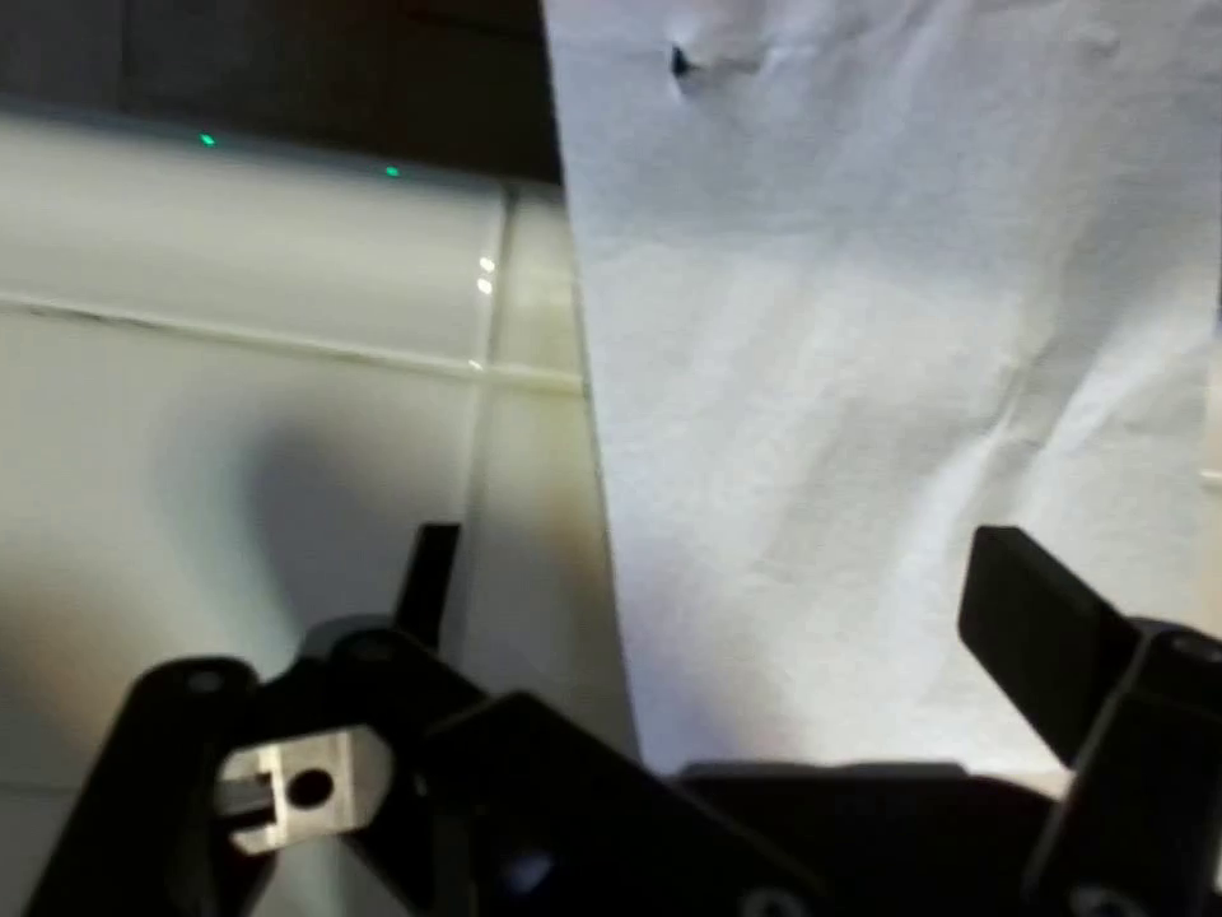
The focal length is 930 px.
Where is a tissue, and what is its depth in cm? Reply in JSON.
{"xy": [861, 382], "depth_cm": 27.8}
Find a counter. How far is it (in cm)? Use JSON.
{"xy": [224, 357], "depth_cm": 26.1}
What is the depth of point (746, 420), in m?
0.280
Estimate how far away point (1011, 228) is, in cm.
26.8
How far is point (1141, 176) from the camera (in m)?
0.266
